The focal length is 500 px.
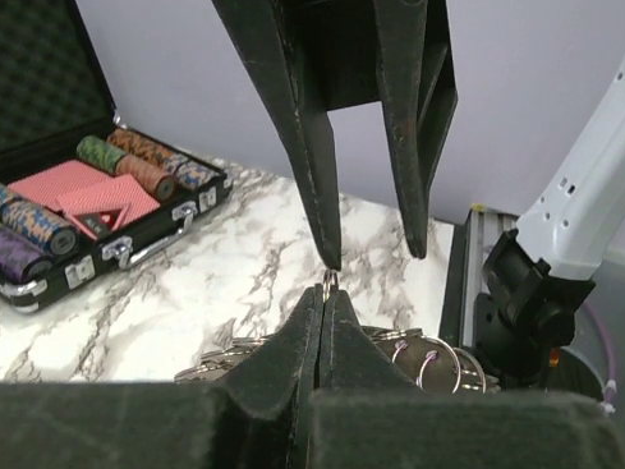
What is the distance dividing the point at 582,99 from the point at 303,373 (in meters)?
0.664

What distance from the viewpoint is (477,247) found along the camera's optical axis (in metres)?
0.675

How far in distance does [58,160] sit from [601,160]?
62.0 centimetres

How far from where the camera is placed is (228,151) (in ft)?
2.701

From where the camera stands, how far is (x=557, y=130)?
0.649 meters

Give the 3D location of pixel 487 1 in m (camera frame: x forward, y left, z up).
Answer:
(0.591, -0.212, 0.281)

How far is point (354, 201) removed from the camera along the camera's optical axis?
73.0 cm

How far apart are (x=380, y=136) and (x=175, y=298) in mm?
375

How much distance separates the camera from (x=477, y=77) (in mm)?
644

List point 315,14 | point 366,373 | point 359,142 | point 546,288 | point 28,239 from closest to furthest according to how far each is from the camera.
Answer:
point 366,373
point 315,14
point 546,288
point 28,239
point 359,142

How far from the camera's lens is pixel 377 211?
2.358ft

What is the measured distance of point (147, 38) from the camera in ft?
2.499

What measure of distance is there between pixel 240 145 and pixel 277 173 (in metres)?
0.073

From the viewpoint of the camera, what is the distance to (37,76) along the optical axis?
26.08 inches

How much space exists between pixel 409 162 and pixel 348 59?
0.202ft

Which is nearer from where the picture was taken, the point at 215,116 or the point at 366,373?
the point at 366,373

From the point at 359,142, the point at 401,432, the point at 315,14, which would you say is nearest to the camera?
the point at 401,432

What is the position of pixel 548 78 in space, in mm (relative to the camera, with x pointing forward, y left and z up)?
(615, -301, 199)

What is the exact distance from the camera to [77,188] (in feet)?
2.013

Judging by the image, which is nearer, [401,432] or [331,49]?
[401,432]

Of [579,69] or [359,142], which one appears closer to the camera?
[579,69]

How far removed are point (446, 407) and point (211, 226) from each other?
616mm

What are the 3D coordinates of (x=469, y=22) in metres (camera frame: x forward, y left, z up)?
(0.610, -0.196, 0.264)
